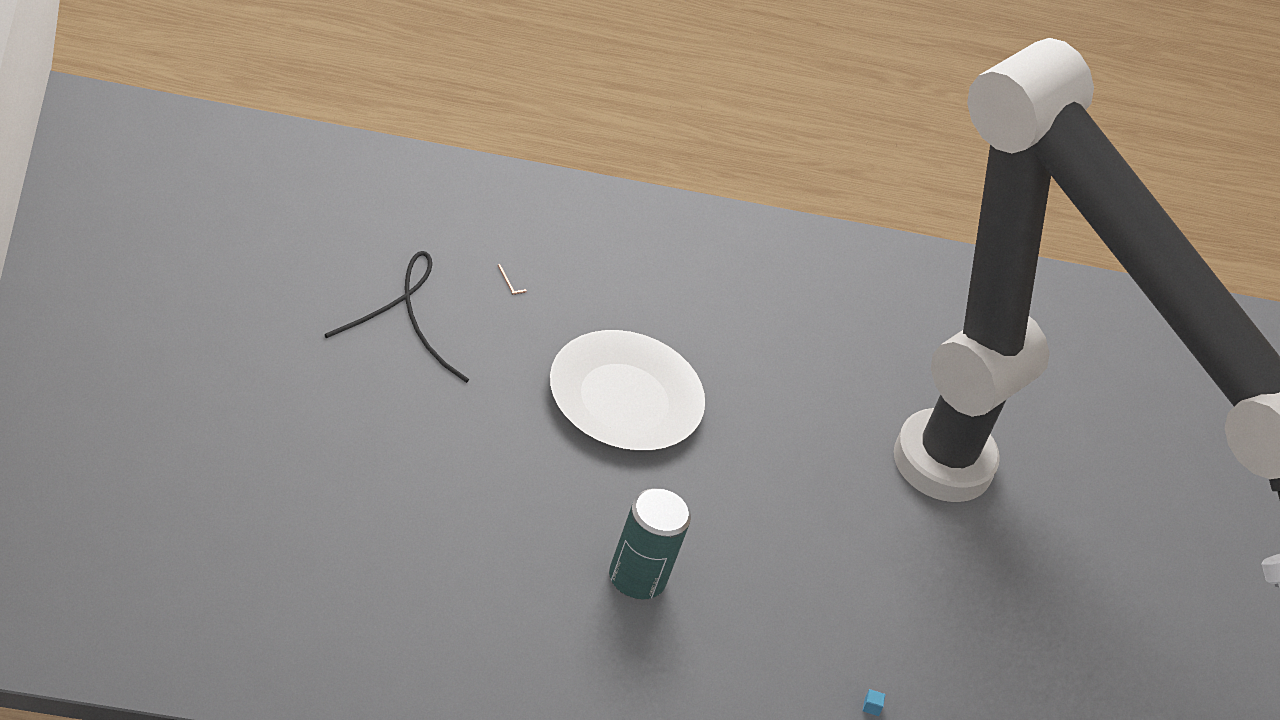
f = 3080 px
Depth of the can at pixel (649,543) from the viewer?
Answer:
Roughly 3.34 meters from the viewpoint.
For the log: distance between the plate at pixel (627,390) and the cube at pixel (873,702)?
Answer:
About 0.50 meters.
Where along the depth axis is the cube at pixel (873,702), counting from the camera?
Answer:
The cube at pixel (873,702) sits about 3.37 meters away.
